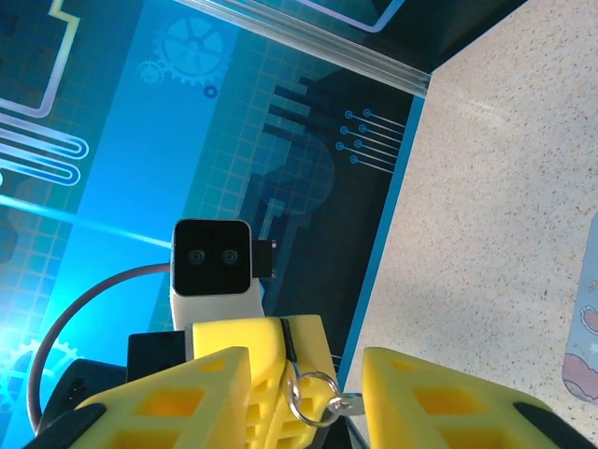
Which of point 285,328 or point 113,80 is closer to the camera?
point 285,328

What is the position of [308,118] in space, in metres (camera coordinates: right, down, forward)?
(0.018, -0.239, 0.796)

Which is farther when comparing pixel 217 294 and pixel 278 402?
pixel 217 294

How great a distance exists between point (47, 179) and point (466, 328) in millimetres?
762

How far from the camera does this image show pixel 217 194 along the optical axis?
2.489 ft

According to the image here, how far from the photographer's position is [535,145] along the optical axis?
1.387ft

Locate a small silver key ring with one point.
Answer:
(309,398)

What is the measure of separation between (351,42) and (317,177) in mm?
295

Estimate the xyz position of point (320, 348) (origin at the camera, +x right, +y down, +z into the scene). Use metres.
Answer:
(0.007, 0.043, 0.130)

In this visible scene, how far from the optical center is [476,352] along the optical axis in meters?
0.418

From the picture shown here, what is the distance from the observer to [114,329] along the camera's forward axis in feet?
2.349

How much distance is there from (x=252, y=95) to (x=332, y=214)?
1.000 feet

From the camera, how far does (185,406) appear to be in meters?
0.072

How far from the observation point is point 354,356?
2.381 ft

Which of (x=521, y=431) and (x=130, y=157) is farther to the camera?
(x=130, y=157)

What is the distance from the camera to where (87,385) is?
8.64 inches

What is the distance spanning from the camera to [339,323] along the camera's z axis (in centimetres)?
81.0

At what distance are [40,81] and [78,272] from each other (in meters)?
0.372
